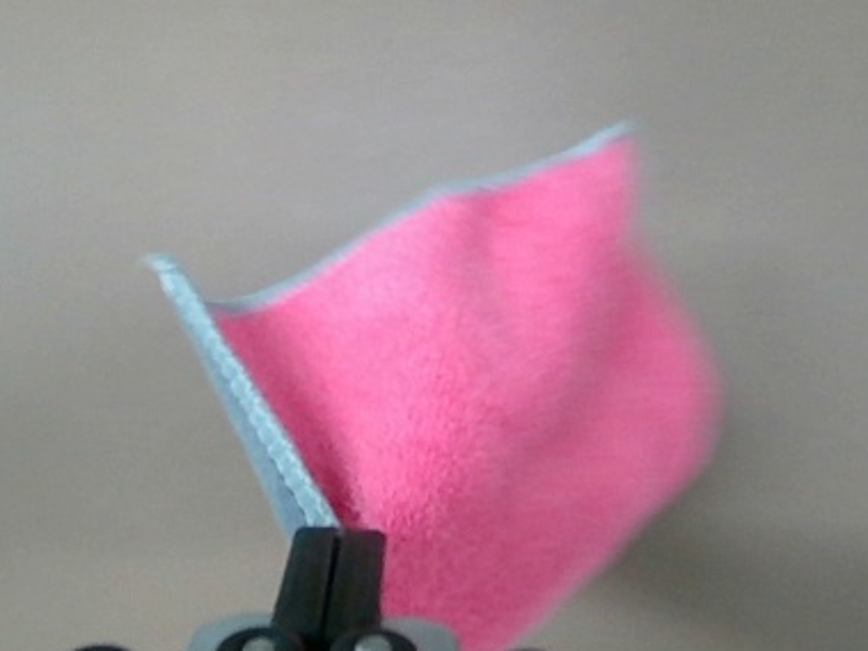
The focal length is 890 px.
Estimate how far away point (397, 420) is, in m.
0.201
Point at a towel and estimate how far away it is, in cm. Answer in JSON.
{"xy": [484, 383], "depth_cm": 21.5}
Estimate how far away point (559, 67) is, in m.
0.493
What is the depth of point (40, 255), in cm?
56.0
